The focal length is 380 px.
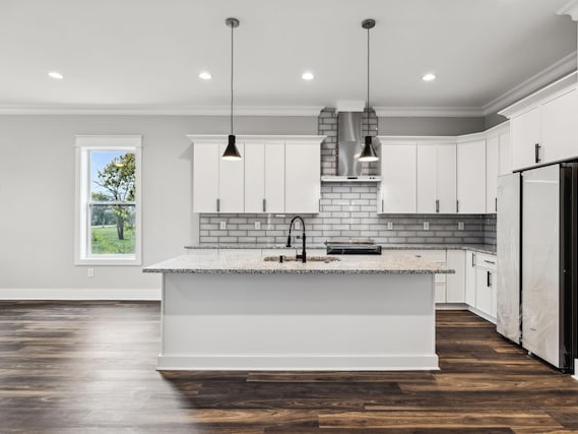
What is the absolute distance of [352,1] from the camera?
9.58 feet

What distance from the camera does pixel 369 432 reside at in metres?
2.17

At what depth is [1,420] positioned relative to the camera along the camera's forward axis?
7.81ft

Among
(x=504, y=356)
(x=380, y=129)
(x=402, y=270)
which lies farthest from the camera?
(x=380, y=129)

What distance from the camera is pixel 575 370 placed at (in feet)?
9.40

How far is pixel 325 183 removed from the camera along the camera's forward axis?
5.62m

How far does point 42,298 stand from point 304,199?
4125mm

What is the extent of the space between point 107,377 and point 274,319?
1.34m

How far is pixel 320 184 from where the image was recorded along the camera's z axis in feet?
17.8

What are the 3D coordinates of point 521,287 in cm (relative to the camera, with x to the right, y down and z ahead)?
(215, 65, 347)

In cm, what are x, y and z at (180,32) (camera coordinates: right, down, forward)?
(-97, -165, 346)

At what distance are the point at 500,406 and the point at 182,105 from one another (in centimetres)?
516

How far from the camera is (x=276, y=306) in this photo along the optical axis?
3.09 meters

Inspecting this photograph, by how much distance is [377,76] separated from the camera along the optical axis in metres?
4.41

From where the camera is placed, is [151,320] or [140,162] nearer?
[151,320]

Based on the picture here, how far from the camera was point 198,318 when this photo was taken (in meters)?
3.10

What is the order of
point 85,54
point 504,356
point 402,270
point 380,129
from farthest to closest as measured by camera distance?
point 380,129
point 85,54
point 504,356
point 402,270

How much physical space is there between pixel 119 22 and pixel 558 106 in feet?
12.4

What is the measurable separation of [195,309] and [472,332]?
2.94 m

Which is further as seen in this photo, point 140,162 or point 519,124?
point 140,162

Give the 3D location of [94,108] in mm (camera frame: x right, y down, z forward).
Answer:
(-2848, -1599, 5748)

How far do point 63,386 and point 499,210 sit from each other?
415 cm

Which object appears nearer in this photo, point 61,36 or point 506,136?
point 61,36
